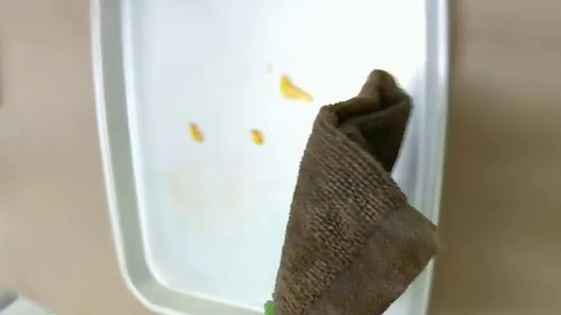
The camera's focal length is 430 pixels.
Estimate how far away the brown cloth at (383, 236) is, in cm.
11.0
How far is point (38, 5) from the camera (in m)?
0.413
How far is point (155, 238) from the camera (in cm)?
41.7
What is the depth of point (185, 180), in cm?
37.8
